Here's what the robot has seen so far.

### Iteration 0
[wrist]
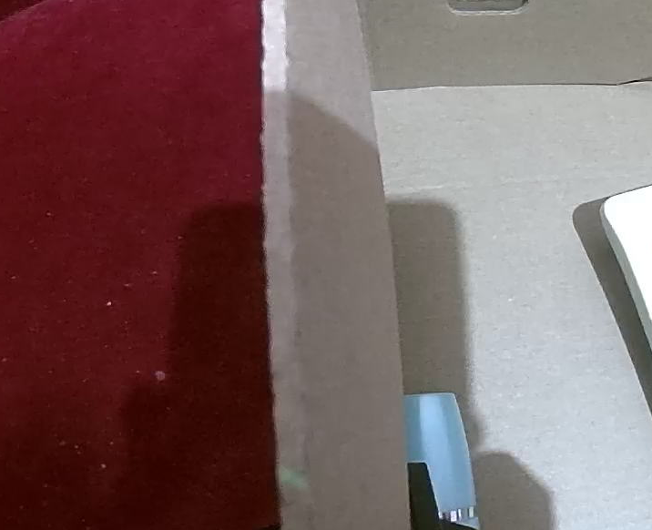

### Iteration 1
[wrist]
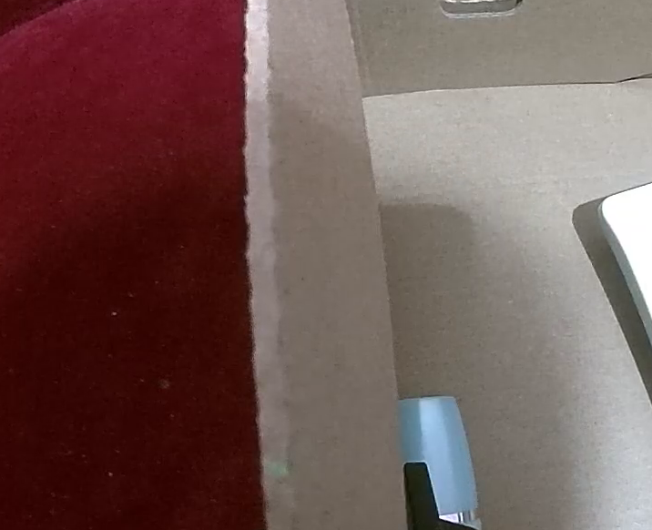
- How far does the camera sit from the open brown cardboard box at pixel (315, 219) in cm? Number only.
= 7
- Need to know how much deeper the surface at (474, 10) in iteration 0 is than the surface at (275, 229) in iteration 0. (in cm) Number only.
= 10
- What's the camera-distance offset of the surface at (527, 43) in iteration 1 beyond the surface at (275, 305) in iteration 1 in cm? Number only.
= 12
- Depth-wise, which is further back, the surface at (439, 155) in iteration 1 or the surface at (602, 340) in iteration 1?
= surface at (439, 155) in iteration 1
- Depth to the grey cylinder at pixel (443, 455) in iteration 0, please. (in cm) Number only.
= 13
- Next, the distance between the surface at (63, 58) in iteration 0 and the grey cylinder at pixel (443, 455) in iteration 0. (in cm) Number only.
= 26
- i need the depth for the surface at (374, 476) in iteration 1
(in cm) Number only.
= 7
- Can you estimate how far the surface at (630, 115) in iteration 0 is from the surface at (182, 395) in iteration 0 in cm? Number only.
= 19
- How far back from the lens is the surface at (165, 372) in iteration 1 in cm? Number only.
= 18
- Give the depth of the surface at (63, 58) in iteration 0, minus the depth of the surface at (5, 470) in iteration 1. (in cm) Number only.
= 8
